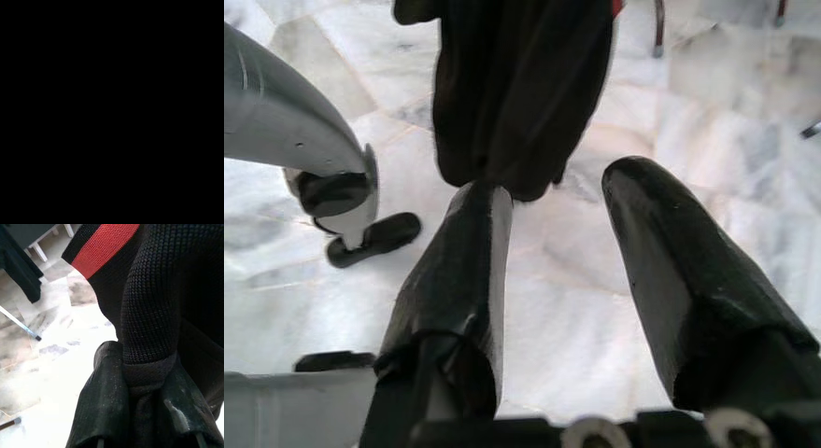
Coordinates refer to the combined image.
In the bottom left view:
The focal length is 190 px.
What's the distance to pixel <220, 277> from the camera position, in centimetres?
About 6.0 centimetres.
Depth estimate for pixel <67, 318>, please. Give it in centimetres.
Its depth is about 123.4 centimetres.
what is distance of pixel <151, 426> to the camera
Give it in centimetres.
Maybe 6.0 centimetres.
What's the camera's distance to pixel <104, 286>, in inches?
3.9 inches, roughly.
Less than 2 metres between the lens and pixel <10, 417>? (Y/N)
Y
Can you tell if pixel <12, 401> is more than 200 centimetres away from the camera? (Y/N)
N
